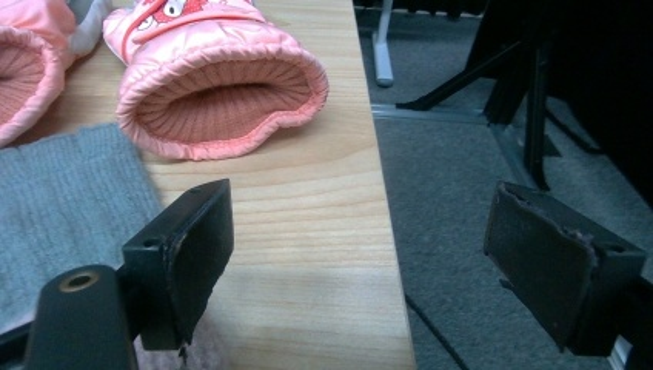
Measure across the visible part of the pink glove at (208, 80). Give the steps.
True size: about 8.9 cm
Opposite edges: (122, 80), (325, 80)
Size in pixels = 325 - 122 = 203 px
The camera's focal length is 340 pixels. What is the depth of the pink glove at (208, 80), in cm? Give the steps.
Distance from the camera = focal length * true size / size in pixels = 340 * 8.9 / 203 = 14.9 cm
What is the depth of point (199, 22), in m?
0.155
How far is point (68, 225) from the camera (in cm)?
13.6
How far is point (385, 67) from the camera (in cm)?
146.7
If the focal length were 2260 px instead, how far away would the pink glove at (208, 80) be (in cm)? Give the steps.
Distance from the camera = focal length * true size / size in pixels = 2260 * 8.9 / 203 = 99.1 cm
